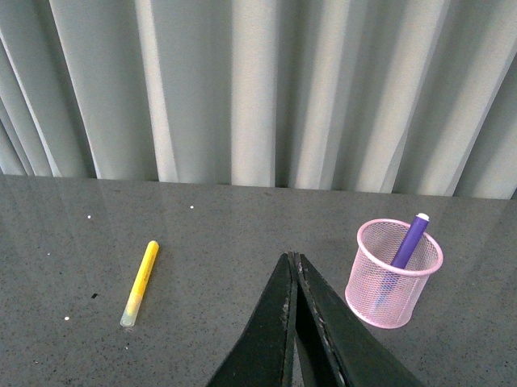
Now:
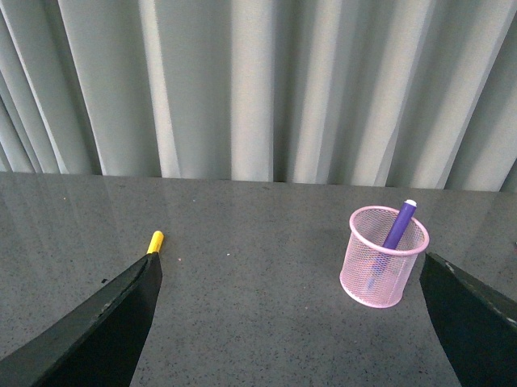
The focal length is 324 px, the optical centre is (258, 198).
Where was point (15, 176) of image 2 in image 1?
[6, 179]
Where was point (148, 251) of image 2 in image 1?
[142, 262]
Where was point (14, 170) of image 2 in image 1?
[4, 172]
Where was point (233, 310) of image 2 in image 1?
[231, 329]
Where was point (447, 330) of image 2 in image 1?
on the gripper
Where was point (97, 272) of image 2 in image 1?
[87, 285]
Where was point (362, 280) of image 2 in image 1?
[369, 300]
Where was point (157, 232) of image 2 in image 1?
[152, 242]
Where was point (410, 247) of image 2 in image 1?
[423, 266]
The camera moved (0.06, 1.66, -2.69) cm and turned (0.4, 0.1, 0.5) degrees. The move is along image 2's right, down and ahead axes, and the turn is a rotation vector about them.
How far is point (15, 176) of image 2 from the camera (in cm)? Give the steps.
In image 1: (6, 179)
Lens distortion: small
Corrected for the turn = (6, 179) rotated by (-0.4, -0.1, -0.5) degrees = (5, 183)
Parallax in x = 5 − 15 = -10 px
Pixels from centre = 5 − 258 = -253 px
Depth = (focal length × move right − pixels from centre × move ahead) ÷ parallax = (324 × 0.06 − (-253) × (-2.69)) ÷ (-10) = (19.44 − 680.57) ÷ (-10) = -661.13 ÷ (-10) = 66.1 cm
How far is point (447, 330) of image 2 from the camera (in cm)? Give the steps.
In image 1: it moves with the camera, so can't triangulate
Depth ≈ 8.8 cm
